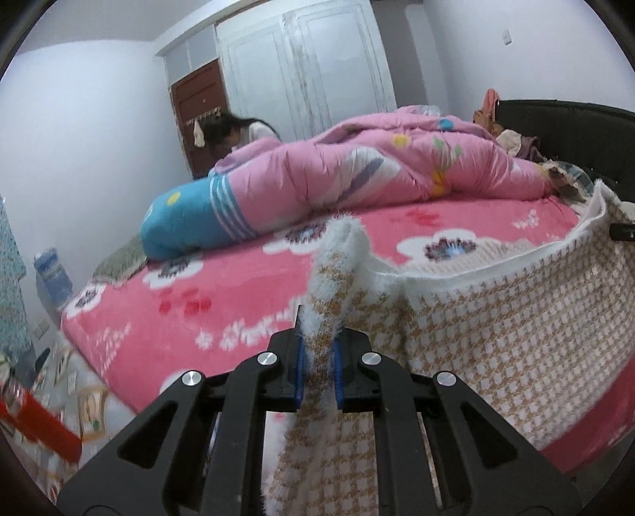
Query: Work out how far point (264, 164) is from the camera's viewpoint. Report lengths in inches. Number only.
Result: 27.3
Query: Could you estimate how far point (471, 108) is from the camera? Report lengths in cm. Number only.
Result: 175.2
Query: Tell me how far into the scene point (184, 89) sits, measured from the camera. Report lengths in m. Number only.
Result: 2.141
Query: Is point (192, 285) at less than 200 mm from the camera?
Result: no
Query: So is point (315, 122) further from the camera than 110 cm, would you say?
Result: yes
